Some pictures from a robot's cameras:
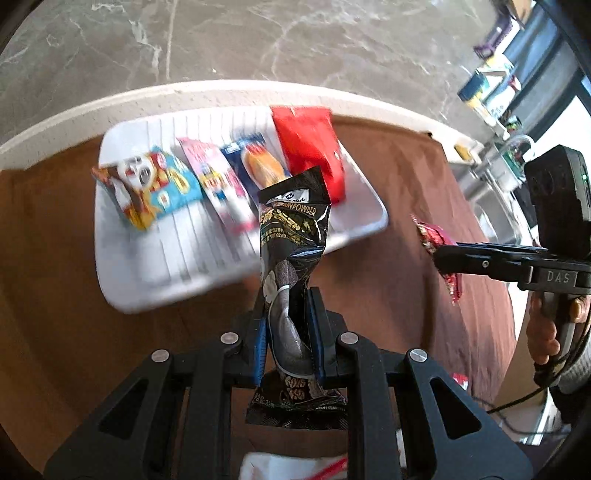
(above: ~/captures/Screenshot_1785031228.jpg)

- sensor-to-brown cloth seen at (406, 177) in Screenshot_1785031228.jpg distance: 0.386 metres
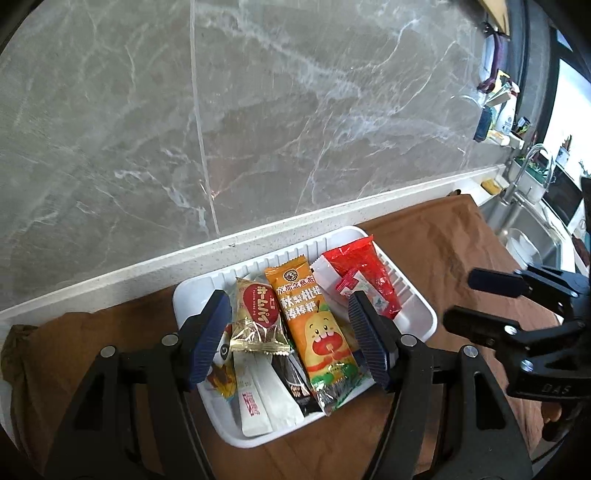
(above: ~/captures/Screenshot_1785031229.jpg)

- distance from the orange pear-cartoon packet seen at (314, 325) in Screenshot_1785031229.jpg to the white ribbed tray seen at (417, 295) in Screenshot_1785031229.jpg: 0.162 metres
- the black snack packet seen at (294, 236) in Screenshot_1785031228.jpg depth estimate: 0.108 metres
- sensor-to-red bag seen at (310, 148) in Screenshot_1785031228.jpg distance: 0.235 metres
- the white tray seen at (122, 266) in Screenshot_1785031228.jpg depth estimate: 0.151 metres
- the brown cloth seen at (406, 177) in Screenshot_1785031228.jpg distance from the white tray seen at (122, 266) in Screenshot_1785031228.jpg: 0.451 metres
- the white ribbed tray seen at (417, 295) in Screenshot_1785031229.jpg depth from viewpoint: 0.281 metres
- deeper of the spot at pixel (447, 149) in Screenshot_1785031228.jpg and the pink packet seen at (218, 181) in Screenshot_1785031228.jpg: the spot at pixel (447, 149) in Screenshot_1785031228.jpg
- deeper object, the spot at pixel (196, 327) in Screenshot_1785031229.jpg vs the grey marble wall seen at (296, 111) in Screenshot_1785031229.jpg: the grey marble wall seen at (296, 111) in Screenshot_1785031229.jpg
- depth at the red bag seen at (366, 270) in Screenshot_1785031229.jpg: 0.277 metres
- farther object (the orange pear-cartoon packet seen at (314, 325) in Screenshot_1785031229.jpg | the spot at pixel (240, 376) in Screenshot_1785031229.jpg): the orange pear-cartoon packet seen at (314, 325) in Screenshot_1785031229.jpg
